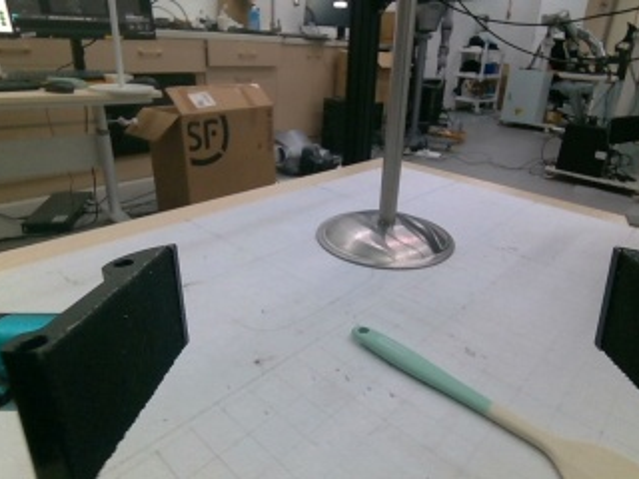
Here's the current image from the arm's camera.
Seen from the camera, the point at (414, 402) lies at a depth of 0.258 metres.
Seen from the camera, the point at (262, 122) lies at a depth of 2.110 metres.
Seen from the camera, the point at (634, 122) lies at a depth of 0.364 metres.
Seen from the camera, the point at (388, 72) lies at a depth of 3.368 metres.
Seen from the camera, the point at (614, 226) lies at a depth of 0.533 metres.
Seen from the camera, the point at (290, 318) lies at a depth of 0.336 metres.
